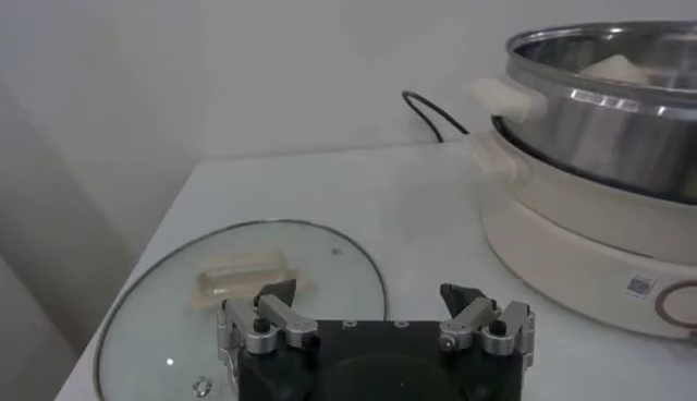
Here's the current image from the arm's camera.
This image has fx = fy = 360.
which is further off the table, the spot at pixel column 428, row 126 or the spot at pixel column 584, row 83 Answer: the spot at pixel column 584, row 83
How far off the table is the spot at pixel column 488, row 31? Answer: 19 cm
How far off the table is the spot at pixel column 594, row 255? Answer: 8 cm
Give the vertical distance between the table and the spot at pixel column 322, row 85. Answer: 12 cm
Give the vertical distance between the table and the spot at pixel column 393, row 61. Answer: 15 cm
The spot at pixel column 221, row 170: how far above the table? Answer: 0 cm
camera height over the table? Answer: 30 cm
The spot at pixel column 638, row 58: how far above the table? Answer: 19 cm
